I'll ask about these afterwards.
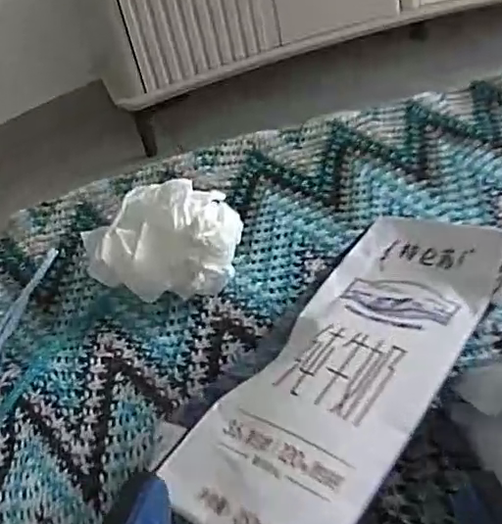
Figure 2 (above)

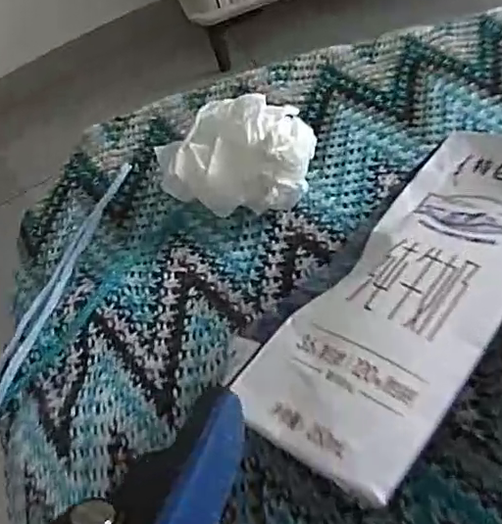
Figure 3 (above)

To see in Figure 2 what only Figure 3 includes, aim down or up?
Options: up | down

down

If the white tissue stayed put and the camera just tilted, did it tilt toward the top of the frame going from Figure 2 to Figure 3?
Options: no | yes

no

